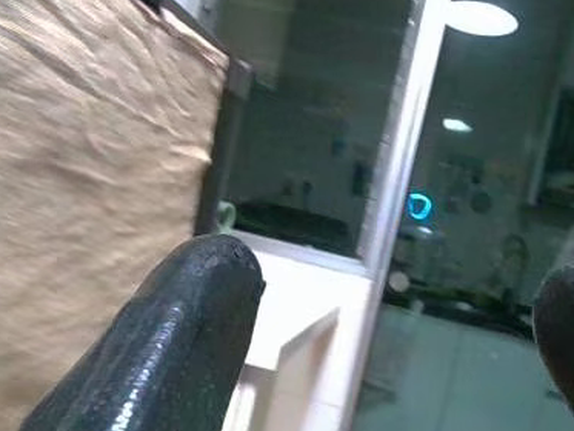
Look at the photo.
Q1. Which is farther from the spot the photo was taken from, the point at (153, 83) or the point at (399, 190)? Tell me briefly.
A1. The point at (399, 190), by depth.

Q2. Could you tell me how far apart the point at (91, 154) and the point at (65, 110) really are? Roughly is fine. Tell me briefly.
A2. roughly 0.04 metres

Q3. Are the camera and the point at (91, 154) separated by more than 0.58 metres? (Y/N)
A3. N.

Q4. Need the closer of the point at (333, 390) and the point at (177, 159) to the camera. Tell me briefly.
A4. The point at (177, 159), I think.

